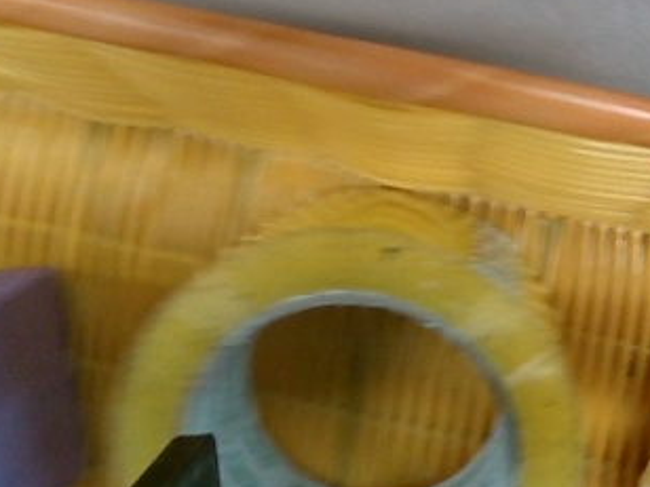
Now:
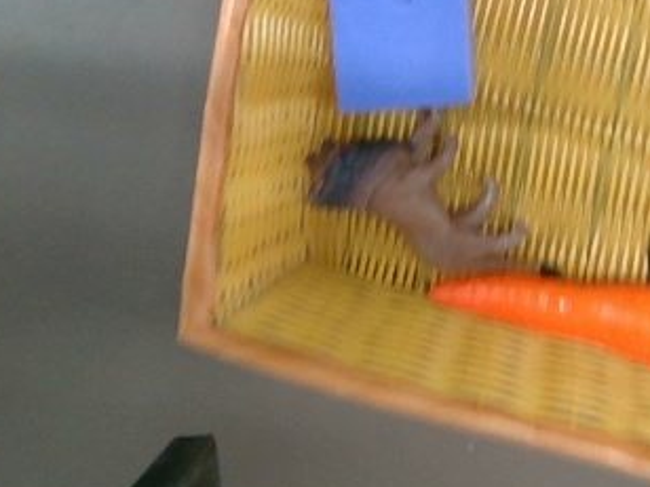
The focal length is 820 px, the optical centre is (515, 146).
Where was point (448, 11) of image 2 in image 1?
out of view
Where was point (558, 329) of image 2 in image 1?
out of view
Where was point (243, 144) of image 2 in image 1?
out of view
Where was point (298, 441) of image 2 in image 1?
out of view
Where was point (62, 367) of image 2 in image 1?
out of view
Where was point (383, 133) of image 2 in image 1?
out of view
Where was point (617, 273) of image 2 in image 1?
out of view
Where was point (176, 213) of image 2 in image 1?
out of view
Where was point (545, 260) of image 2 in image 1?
out of view
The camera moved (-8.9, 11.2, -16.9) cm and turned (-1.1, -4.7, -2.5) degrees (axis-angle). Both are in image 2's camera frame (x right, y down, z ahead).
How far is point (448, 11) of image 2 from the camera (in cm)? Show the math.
Match in image 1: out of view, so can't triangulate
Depth by eye ≈ 35.3 cm
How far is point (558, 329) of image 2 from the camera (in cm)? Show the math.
Match in image 1: out of view, so can't triangulate
Depth by eye ≈ 41.0 cm
